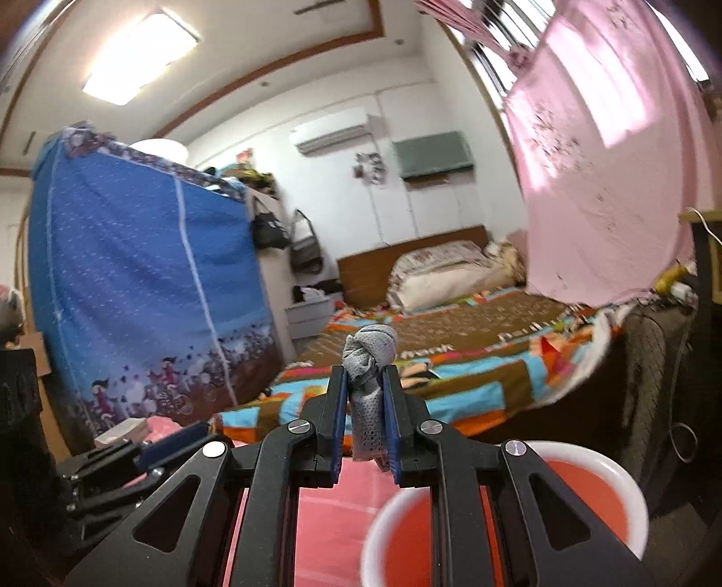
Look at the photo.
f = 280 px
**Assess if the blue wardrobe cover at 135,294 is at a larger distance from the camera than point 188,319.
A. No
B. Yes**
A

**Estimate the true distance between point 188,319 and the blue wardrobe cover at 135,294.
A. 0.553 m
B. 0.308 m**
B

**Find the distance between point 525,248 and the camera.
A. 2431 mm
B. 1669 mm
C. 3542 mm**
B

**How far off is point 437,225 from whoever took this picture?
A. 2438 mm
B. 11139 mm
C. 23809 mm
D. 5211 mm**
A

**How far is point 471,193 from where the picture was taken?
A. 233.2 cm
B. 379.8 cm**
A

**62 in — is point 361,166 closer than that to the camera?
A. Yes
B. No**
B

